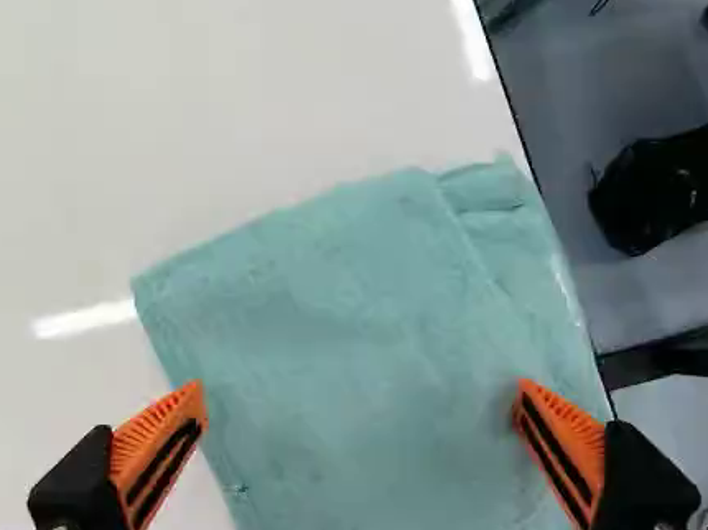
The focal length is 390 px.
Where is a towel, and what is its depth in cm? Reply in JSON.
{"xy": [343, 287], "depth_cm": 18.7}
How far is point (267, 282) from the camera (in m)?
0.185
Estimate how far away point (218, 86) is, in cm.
22.4
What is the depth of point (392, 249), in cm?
19.3
